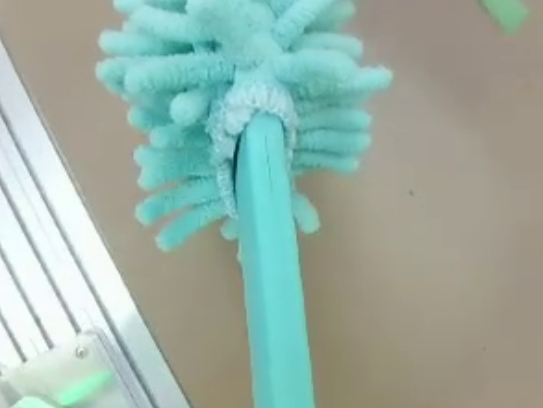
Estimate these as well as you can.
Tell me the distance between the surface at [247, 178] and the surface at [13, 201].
45.7 centimeters.
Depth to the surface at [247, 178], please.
14.1 centimeters.
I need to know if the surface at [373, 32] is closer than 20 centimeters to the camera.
No.
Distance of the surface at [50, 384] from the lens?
54.4 centimeters.
